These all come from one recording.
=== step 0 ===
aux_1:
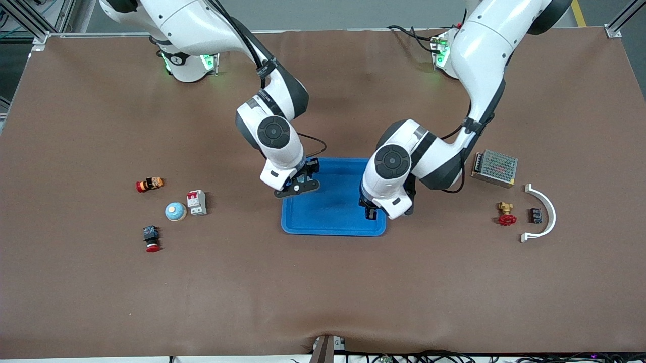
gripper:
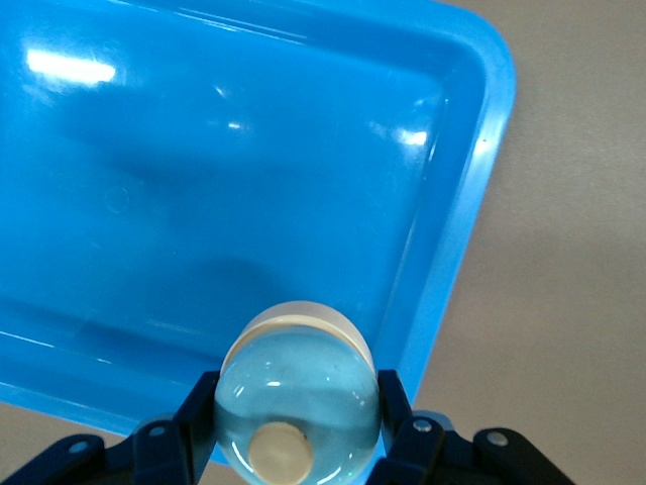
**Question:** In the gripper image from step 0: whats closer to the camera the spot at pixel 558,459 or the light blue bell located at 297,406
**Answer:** the light blue bell located at 297,406

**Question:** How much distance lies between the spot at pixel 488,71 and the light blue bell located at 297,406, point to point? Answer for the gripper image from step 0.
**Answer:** about 6.4 inches

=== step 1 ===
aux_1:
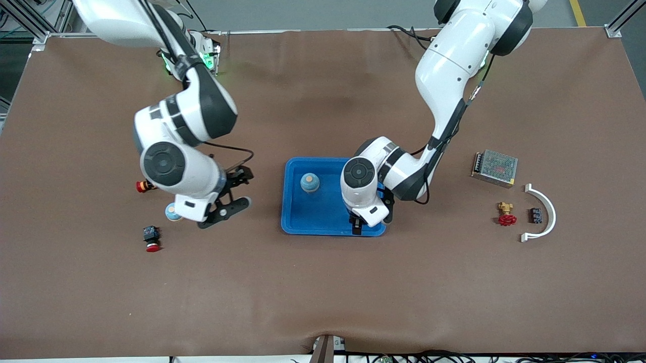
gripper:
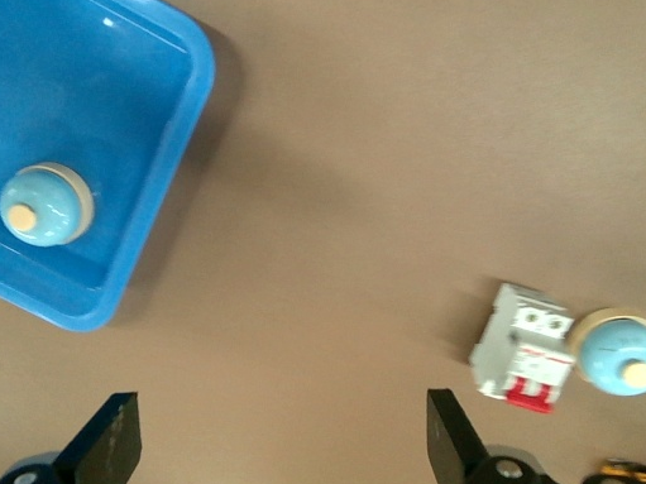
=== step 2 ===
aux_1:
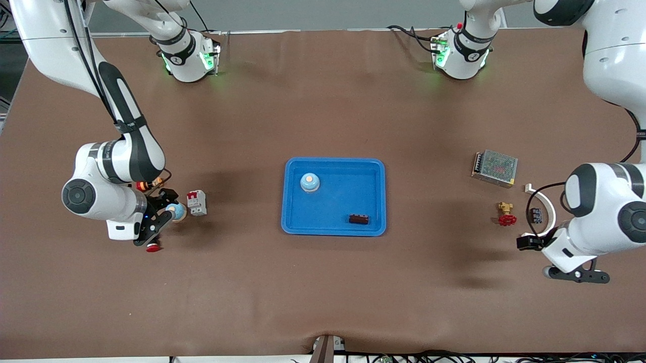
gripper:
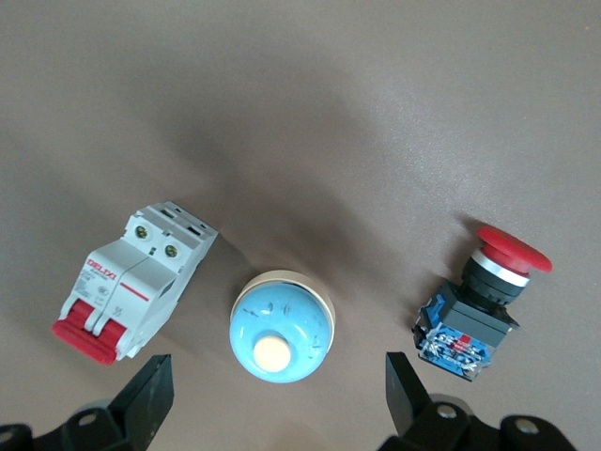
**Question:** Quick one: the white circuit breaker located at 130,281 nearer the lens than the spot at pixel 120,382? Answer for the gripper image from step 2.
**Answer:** yes

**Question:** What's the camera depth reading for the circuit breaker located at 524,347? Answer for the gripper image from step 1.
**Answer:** about 12.9 inches

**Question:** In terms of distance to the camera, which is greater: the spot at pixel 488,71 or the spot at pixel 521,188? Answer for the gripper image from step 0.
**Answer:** the spot at pixel 521,188

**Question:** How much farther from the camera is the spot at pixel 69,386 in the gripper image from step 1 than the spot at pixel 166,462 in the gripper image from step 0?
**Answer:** 14.1 inches

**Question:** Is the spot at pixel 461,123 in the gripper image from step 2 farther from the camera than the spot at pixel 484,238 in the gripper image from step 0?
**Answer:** no

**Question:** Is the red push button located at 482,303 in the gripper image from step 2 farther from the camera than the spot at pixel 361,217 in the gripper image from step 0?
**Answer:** no

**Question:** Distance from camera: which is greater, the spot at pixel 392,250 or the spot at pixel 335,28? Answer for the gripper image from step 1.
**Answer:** the spot at pixel 392,250

